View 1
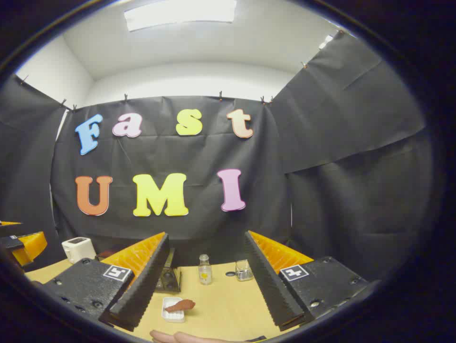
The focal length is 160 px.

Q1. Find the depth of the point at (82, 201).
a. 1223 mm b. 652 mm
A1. b

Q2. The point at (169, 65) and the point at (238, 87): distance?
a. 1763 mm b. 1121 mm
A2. b

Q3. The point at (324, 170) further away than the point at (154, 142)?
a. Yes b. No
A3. b

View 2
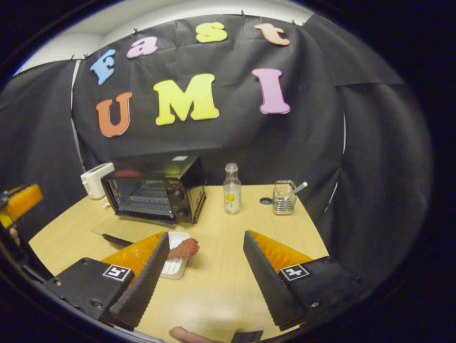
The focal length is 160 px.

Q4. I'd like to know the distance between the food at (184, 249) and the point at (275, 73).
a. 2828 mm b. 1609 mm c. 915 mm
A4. c

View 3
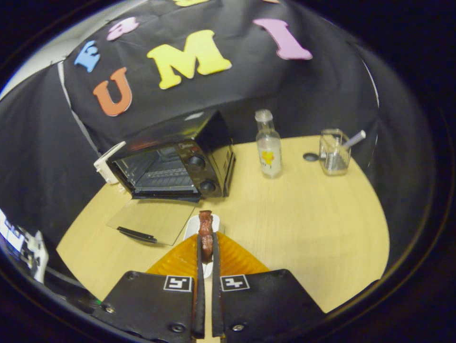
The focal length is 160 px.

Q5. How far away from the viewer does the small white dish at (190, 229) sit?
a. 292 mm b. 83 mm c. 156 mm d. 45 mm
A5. a

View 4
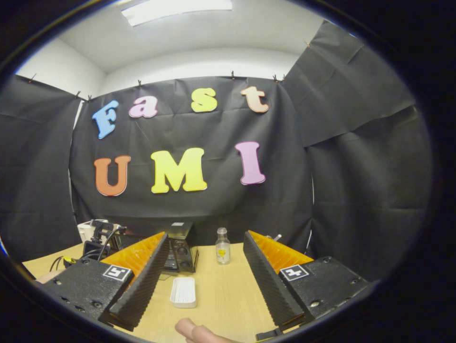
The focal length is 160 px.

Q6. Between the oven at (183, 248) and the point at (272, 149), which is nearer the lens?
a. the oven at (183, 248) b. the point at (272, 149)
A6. a

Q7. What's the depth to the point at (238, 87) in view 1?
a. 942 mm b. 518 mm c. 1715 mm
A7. c

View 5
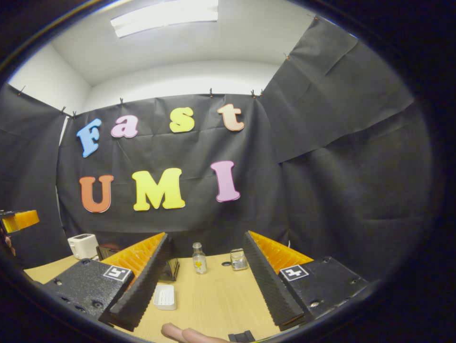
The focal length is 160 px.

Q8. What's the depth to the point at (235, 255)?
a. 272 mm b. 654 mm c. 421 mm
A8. b

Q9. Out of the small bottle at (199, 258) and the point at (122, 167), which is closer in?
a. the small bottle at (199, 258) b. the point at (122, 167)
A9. a

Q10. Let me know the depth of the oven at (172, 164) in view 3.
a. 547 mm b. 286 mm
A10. a

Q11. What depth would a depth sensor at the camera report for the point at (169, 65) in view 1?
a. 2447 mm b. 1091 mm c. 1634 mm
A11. c

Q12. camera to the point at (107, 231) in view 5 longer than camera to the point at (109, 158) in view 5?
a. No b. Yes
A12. a

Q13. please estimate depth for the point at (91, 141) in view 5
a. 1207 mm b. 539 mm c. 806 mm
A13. c

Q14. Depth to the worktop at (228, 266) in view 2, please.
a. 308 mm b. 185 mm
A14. a

